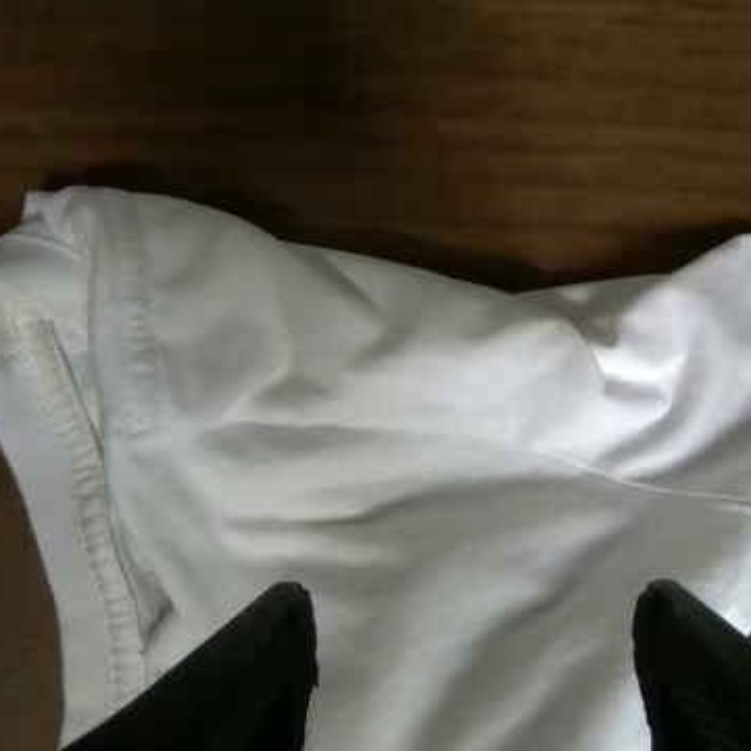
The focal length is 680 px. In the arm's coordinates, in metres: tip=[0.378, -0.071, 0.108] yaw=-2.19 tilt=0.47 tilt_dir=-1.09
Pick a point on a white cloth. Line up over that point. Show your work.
White cloth: at (330, 420)
Going straight down, the gripper lands at: (388, 472)
Error right in the picture ≈ -0.017 m
Error up in the picture ≈ 0.017 m
Picture right, in the arm's axes = (cos(yaw), sin(yaw)) = (cos(-2.19), sin(-2.19)) = (-0.580, -0.814)
Picture up, in the arm's axes = (-sin(yaw), cos(yaw)) = (0.814, -0.580)
Move = error right · picture right + error up · picture up = -0.017 · (-0.580, -0.814) + 0.017 · (0.814, -0.580) = (0.024, 0.004) m
Target = tip + move = (0.378, -0.071) + (0.024, 0.004) = (0.402, -0.067) m
Distance to move = √(0.024² + 0.004²) = 0.024 m
Lined up before moving (within 0.02 m)? 0.024 ≥ 0.02, so no
